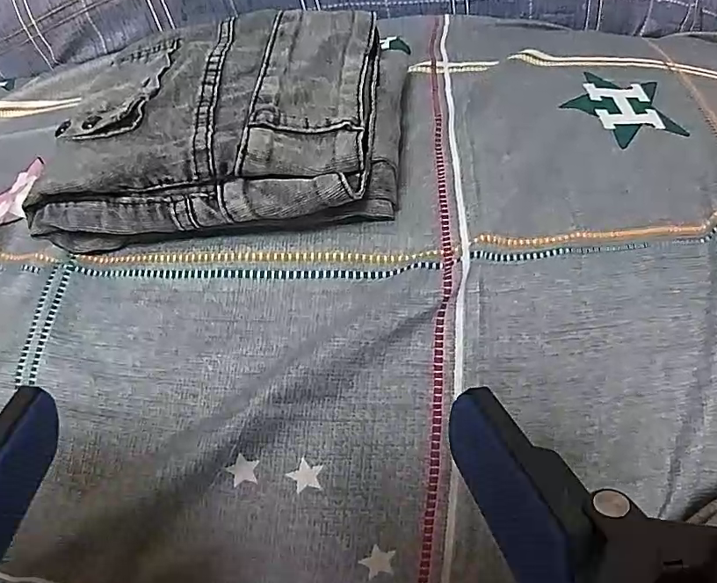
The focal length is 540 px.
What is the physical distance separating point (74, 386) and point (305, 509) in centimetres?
13.8

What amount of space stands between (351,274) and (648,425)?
0.179 meters

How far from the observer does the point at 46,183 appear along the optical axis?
0.265 meters

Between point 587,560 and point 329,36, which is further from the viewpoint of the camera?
point 329,36

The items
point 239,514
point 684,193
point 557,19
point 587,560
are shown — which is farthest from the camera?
point 557,19

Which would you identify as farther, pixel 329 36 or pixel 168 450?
pixel 329 36

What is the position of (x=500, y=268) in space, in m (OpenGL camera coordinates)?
(0.078, 0.011, -0.290)

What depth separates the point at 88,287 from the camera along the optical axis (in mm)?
290

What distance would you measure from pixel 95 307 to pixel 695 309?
345 millimetres

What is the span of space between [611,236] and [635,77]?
0.641 feet

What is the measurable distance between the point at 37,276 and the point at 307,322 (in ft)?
0.570

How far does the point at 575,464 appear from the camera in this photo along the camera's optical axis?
9.31 inches

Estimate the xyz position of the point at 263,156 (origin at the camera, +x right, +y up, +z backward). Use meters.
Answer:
(-0.049, 0.070, -0.273)

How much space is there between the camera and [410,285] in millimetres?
285

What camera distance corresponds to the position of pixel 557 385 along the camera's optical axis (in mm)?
256

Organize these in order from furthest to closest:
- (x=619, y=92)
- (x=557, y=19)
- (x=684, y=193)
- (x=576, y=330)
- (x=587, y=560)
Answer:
1. (x=557, y=19)
2. (x=619, y=92)
3. (x=684, y=193)
4. (x=576, y=330)
5. (x=587, y=560)

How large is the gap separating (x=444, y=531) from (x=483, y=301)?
0.385ft

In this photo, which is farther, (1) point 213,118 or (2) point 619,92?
(2) point 619,92

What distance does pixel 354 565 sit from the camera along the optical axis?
226 mm

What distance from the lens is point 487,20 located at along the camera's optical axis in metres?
0.472

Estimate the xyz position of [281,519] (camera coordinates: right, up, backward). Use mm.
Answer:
(-31, -106, -233)

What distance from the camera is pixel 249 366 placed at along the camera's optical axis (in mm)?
263

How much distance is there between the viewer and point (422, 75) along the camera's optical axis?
0.402 m
